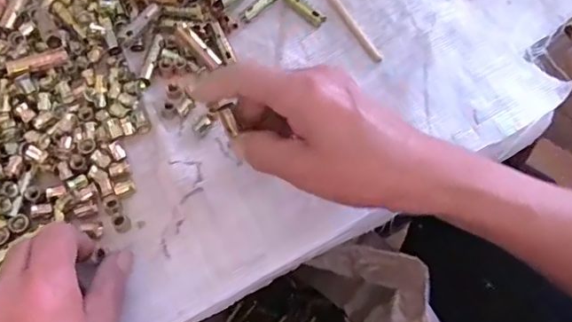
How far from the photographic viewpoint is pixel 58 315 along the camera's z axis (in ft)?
0.85

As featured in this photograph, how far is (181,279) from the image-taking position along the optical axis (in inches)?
12.87

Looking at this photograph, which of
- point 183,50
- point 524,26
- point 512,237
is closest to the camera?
point 512,237

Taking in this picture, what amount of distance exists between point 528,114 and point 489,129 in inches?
1.27

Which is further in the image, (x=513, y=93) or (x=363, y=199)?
(x=513, y=93)

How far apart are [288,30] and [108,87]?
0.15 m

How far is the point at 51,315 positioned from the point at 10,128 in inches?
5.79

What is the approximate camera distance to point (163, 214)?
342 millimetres

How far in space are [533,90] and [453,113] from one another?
7.1 cm

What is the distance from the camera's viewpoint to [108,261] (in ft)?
1.02

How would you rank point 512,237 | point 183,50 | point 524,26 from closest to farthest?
point 512,237 → point 183,50 → point 524,26

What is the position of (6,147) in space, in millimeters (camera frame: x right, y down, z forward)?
(-187, -9, 334)

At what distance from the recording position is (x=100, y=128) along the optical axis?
354 millimetres

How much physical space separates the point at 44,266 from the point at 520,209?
0.25 meters

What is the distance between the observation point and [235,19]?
404 mm

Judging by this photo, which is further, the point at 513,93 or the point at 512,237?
the point at 513,93

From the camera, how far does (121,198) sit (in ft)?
1.12

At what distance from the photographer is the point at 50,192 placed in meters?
0.33

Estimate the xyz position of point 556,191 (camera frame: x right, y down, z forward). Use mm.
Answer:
(146, 16, 292)

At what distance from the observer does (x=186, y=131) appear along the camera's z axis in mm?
364

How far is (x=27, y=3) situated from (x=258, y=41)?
0.18 m

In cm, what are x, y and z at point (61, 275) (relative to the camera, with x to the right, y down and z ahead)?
(-11.9, 6.0, 27.1)
